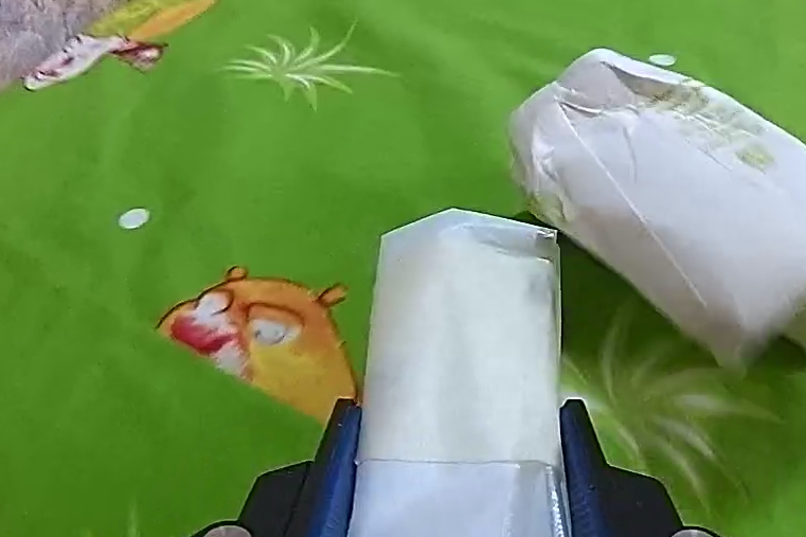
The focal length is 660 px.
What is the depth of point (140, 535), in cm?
12.7
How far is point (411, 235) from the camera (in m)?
0.139
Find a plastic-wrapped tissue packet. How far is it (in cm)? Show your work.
Location: (458, 409)
Edges: (361, 436), (559, 428)
Apparent size = sqrt((559 - 361)^2 + (436 - 428)^2) = 198 px
Real size ≈ 3.3 cm
Depth = focal length * real size / apparent size = 660 * 3.3 / 198 = 11.0 cm
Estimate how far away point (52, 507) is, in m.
0.131
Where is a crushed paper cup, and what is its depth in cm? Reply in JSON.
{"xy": [718, 208], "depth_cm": 11.8}
